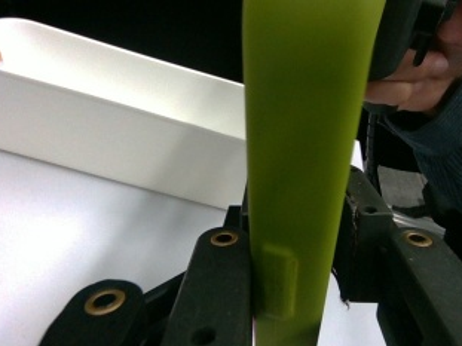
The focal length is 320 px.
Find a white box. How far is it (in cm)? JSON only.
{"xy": [95, 109], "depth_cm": 25.7}
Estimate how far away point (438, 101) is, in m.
0.214
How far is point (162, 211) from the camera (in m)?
0.304
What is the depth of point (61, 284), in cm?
23.0
